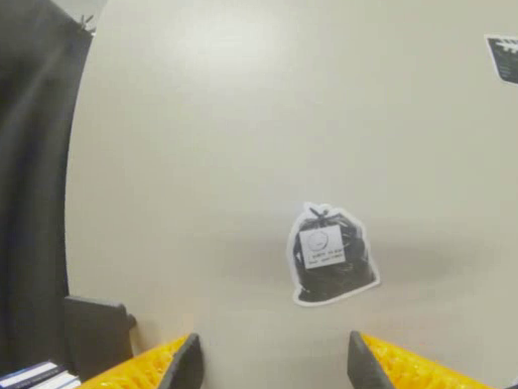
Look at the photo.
To grasp the black bag-shaped sticker, the gripper must open about 0.04 m.
